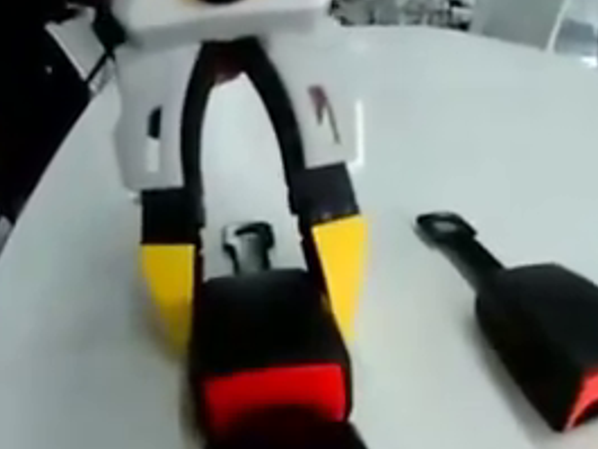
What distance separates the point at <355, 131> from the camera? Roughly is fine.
0.19 meters.

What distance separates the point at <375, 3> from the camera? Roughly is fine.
5.27 meters.

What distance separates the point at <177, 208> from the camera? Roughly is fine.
0.18 meters.

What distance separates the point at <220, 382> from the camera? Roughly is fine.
0.13 meters.

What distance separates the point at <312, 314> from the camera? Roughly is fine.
0.16 meters.

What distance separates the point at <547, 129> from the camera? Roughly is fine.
0.46 meters.

